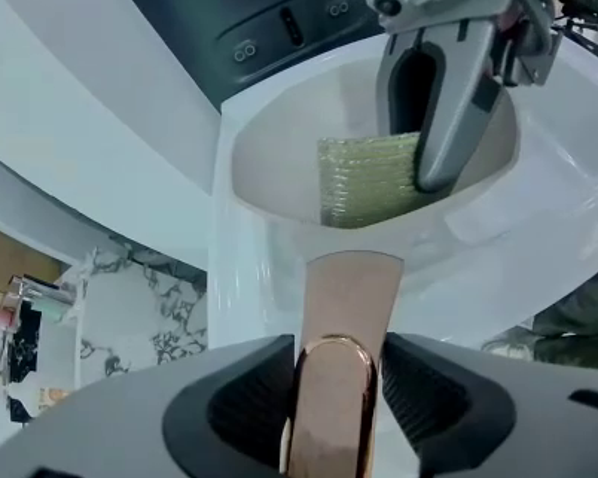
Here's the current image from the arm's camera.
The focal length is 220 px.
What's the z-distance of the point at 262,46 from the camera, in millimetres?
404 mm
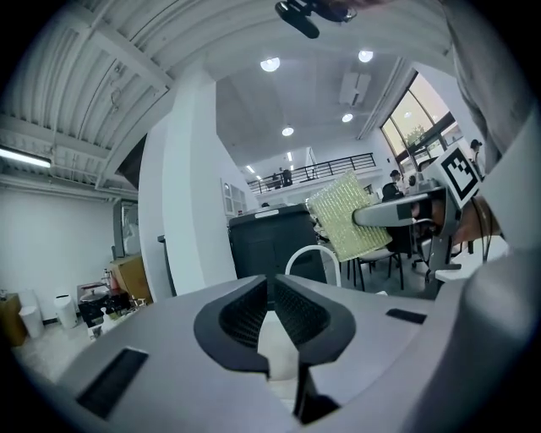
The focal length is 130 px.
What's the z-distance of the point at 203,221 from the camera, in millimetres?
514 mm
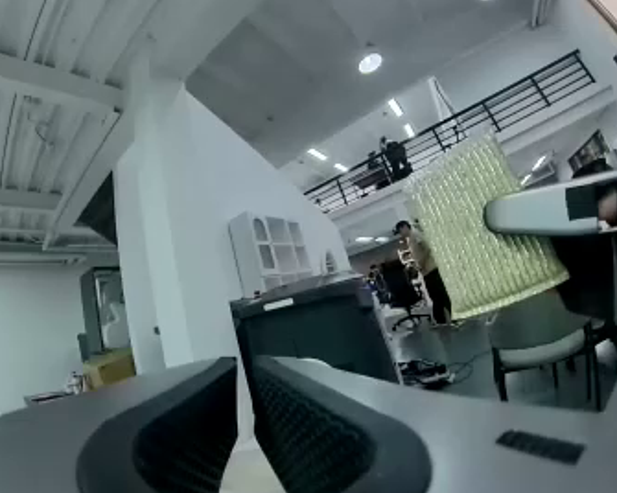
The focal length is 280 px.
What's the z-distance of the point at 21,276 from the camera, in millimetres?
2631 mm
